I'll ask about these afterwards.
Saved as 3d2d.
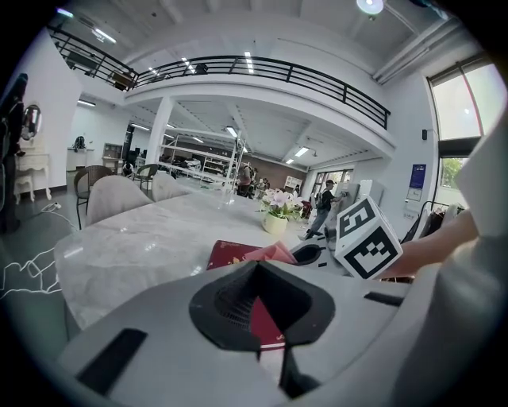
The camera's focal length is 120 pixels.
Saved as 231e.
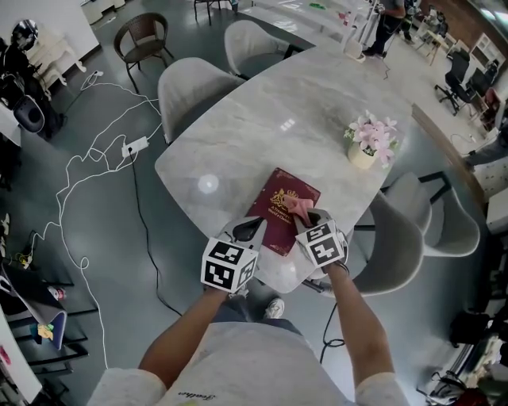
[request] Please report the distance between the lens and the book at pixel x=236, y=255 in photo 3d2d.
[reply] It's roughly 0.8 feet from the lens.
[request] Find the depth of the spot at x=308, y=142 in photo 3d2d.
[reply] The camera is 11.5 feet from the spot at x=308, y=142 in photo 3d2d.
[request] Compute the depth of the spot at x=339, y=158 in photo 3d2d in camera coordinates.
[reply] It's about 12.3 feet away.
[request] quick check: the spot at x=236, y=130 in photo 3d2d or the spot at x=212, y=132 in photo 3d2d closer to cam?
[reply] The spot at x=212, y=132 in photo 3d2d, it seems.
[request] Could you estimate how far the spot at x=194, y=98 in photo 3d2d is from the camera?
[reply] Close to 6.7 feet.
